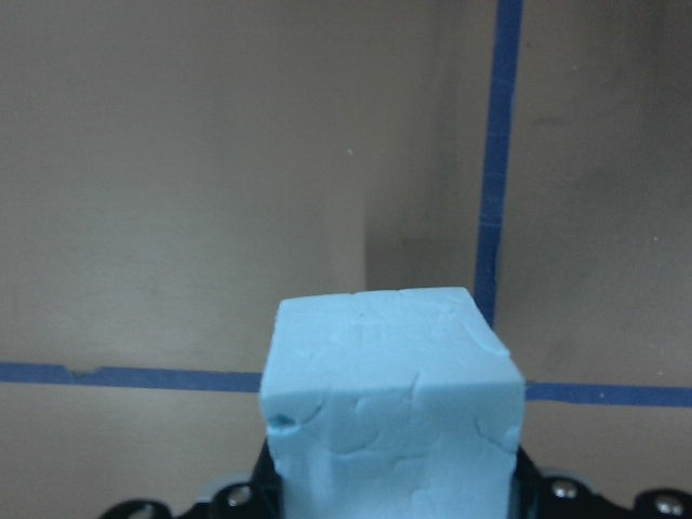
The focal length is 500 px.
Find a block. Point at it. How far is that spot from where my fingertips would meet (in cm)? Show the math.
Where the fingertips would meet: at (385, 440), depth ≈ 16.0 cm
Block: at (393, 389), depth ≈ 11.1 cm
Forward = object depth − fingertip depth = 11.1 − 16.0 = -4.9 cm
Right of the fingertips ≈ -0.2 cm
Down from the fingertips ≈ -2.9 cm
Straight-line distance = √(forward² + right² + down²) = √((-4.9)² + (-0.2)² + (-2.9)²) = 5.7 cm
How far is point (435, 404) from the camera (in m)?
0.11
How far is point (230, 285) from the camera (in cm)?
22.3
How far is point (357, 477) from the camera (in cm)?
11.4
